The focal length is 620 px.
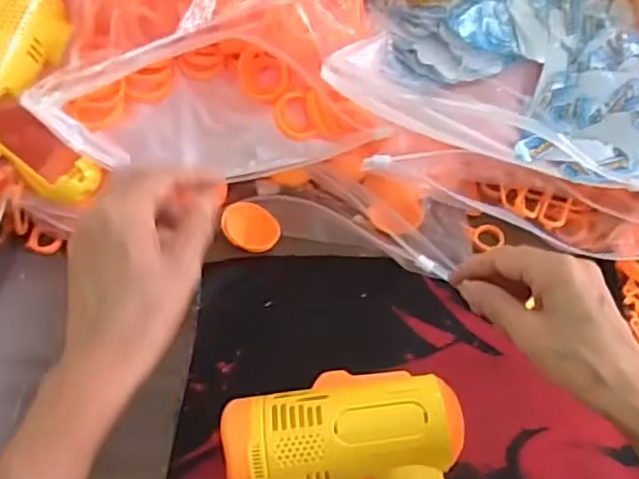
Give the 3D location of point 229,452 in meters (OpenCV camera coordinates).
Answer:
(-0.049, 0.119, 0.343)

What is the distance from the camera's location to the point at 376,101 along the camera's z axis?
1.401ft

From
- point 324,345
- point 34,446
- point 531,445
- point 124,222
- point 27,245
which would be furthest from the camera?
point 27,245

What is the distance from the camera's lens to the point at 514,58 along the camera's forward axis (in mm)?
459

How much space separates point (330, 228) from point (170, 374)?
0.527 feet

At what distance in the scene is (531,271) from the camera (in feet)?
1.133

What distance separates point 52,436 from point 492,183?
36.3cm

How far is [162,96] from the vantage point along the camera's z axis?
476 millimetres

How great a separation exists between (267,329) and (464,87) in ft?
0.753

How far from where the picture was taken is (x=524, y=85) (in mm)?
462

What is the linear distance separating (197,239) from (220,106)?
0.539 feet

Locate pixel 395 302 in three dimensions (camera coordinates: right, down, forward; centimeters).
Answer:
(5.7, 4.8, 45.1)

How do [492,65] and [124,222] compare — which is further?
[492,65]

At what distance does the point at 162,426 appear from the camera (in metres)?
0.403

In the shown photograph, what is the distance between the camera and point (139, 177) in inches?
13.41

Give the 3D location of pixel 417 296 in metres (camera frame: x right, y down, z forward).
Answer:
(0.074, 0.043, 0.453)

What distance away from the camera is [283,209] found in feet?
1.610

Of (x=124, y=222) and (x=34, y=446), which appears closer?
(x=34, y=446)

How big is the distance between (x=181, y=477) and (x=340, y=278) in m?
0.177

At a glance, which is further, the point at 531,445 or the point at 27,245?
the point at 27,245

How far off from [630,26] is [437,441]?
0.349 metres

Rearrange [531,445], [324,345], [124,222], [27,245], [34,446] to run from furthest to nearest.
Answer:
[27,245] → [324,345] → [531,445] → [124,222] → [34,446]

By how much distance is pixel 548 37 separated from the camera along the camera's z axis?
465 mm
